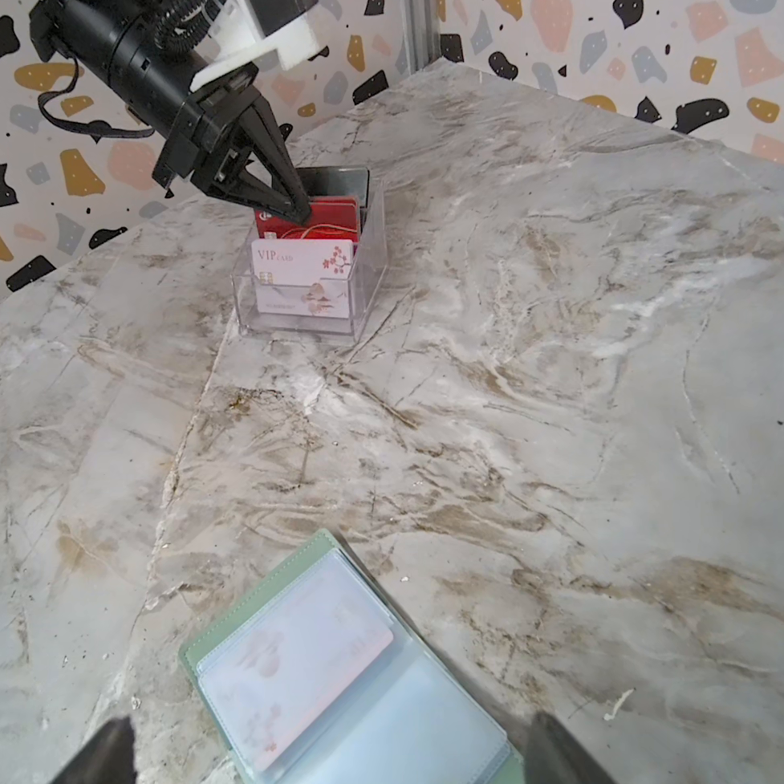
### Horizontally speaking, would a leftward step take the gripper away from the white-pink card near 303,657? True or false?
False

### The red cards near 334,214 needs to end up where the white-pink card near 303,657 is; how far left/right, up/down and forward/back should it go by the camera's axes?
Left by 1.7 cm; down by 26.5 cm; back by 14.8 cm

